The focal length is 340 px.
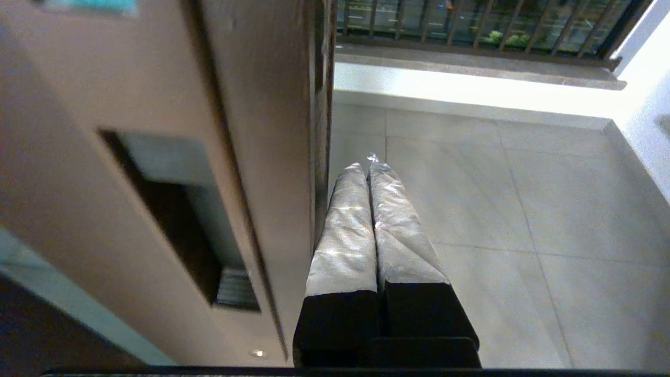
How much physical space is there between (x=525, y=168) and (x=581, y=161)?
0.984ft

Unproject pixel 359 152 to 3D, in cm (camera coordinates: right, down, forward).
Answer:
(11.0, -18.4, 156.9)

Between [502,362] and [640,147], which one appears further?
[640,147]

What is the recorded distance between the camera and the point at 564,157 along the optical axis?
1624 mm

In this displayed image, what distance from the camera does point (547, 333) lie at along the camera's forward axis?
3.635 ft

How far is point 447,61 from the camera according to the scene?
1.596 m

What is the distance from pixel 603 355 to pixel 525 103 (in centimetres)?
117.6

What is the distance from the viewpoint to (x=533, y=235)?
1.341 m

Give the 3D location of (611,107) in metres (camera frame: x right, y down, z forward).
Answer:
(1.389, -0.428, 1.698)

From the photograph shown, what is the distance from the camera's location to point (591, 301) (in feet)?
3.879

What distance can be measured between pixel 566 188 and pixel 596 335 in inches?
25.59

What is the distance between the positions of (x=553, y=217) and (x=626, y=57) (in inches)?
34.94

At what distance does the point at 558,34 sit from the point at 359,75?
943 mm

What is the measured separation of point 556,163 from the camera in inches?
62.88

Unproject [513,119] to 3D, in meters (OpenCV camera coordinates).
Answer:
(0.935, -0.382, 1.774)

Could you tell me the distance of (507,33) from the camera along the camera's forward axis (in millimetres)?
1573

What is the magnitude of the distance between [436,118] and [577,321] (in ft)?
3.496

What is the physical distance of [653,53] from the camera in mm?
1493

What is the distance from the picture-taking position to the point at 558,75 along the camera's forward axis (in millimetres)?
1584

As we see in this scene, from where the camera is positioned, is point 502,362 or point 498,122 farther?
point 498,122
